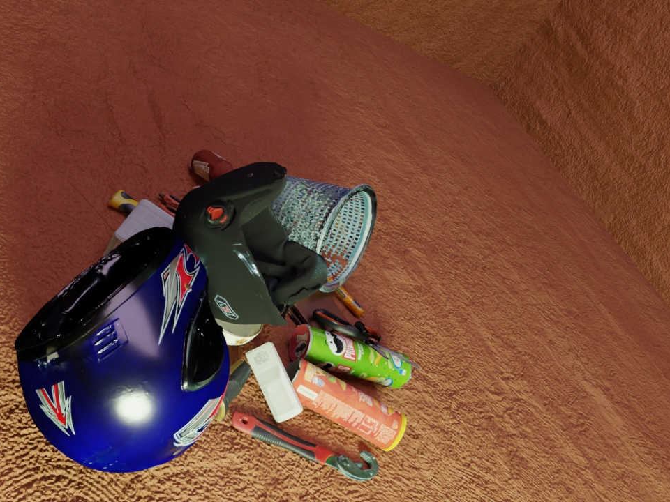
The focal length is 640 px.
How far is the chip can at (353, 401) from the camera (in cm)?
108.8
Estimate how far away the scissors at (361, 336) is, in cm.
118.0
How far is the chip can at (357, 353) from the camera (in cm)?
118.7
